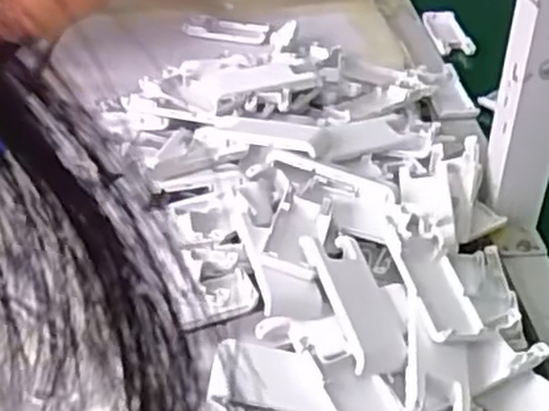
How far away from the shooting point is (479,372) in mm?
484

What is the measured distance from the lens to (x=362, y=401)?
17.99 inches

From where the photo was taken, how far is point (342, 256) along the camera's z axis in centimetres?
51.6

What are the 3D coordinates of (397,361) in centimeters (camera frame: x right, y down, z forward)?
(7.6, 9.7, 47.4)

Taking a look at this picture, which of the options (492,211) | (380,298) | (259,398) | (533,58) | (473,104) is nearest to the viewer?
(259,398)

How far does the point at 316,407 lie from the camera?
0.455 meters

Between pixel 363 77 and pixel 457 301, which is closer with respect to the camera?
pixel 457 301

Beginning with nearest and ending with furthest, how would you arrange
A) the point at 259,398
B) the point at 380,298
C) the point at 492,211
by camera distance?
the point at 259,398 < the point at 380,298 < the point at 492,211

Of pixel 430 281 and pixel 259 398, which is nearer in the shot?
pixel 259 398

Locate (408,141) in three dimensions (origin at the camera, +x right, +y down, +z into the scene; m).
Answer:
(0.114, -0.054, 0.669)

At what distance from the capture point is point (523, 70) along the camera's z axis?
574 millimetres

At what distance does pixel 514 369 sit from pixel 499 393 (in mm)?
18

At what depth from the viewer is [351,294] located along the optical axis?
1.636ft

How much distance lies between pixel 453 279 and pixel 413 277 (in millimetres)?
29

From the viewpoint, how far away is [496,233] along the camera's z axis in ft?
2.029

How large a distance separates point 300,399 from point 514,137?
27.6 centimetres

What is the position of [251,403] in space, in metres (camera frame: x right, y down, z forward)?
(-0.014, 0.119, 0.458)

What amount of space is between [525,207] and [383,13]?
1.548 ft

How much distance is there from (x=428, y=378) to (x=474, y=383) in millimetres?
43

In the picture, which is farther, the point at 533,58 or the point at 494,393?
the point at 533,58

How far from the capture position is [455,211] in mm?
606

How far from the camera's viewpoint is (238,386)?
0.461m

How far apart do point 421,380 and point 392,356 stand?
0.027 metres
